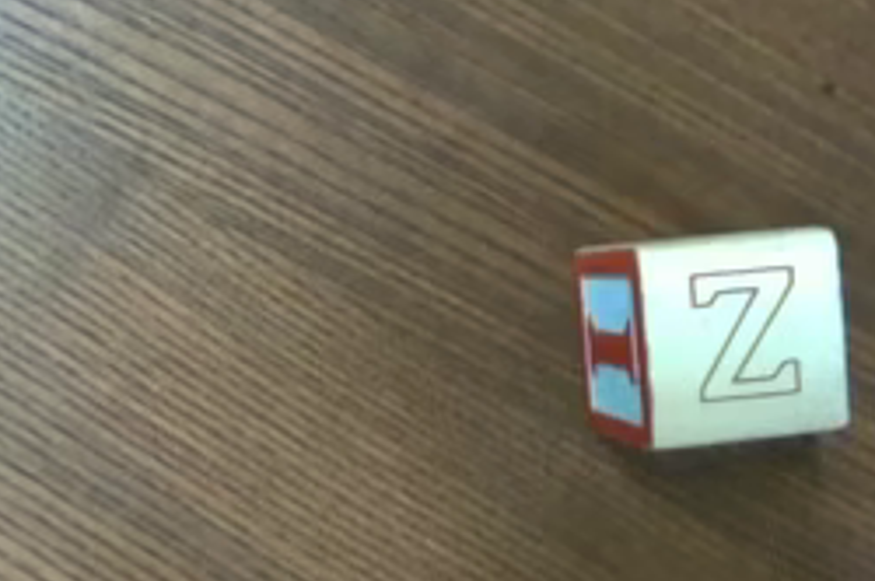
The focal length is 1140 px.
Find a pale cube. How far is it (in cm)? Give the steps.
Location: (712, 309)
Endpoints: (586, 352), (844, 328)
Span in pixels = sqrt((844 - 586)^2 + (352 - 328)^2) = 259 px
True span: about 3.7 cm
Depth = focal length * true span / span in pixels = 1140 * 3.7 / 259 = 16.3 cm
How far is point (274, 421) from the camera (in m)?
0.189
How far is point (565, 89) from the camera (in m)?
0.191
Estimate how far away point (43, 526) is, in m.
0.186
